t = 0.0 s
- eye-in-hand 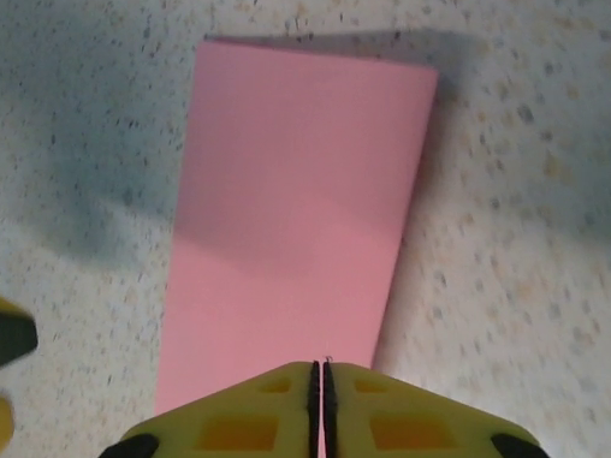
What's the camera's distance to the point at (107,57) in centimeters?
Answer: 21.1
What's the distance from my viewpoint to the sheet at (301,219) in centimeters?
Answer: 16.5
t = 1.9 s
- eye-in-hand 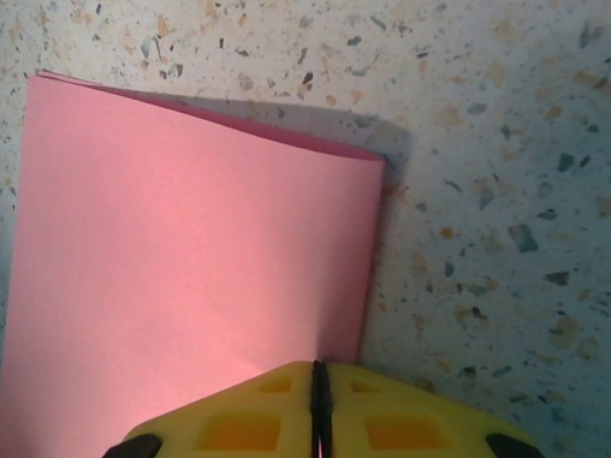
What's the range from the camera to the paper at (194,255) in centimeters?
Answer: 10.4
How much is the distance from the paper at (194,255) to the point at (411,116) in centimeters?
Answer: 5.6
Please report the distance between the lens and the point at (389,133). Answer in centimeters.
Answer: 7.8
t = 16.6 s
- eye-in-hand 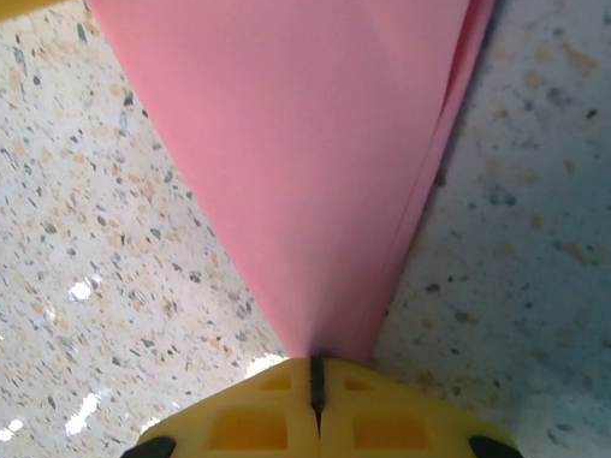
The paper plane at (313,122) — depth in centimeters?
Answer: 7.1
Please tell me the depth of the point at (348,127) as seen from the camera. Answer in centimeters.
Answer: 6.9
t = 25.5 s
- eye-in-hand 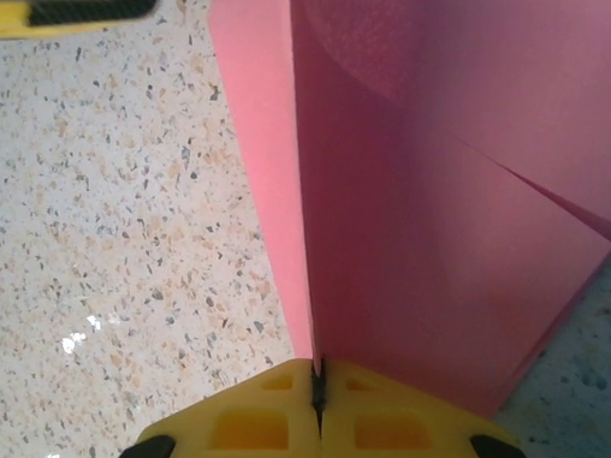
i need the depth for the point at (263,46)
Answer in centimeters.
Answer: 10.1
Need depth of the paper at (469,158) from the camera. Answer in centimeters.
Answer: 8.1
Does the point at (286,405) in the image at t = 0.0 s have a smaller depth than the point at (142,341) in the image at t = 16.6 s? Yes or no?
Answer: yes
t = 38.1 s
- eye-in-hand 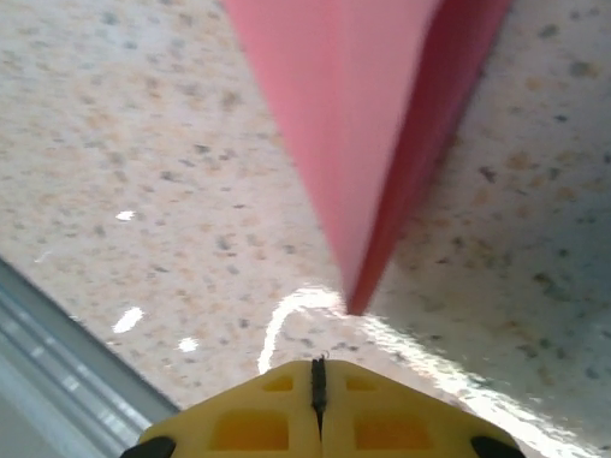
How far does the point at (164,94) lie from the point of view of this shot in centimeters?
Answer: 11.1
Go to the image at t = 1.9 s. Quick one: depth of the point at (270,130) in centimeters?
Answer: 8.9
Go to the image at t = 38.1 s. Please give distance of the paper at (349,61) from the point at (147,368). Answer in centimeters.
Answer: 15.5
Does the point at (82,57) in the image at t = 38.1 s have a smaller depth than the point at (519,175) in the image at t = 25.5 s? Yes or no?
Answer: no
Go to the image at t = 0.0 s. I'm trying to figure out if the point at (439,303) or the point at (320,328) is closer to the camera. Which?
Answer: point at (439,303)
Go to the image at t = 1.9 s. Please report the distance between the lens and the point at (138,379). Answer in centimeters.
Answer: 12.2
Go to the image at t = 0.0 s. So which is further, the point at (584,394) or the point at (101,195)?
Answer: point at (101,195)
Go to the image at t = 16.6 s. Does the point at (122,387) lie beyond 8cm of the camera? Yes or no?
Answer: yes
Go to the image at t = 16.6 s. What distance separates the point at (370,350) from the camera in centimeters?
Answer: 8.6
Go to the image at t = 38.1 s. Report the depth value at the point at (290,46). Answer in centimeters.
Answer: 7.8
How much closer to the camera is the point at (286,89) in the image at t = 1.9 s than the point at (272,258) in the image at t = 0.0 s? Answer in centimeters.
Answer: 8.8
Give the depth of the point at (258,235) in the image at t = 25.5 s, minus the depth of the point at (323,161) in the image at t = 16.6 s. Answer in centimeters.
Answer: 3.8
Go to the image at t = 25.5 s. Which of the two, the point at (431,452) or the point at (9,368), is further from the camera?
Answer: point at (9,368)
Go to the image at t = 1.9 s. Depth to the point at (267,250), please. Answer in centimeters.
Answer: 9.3
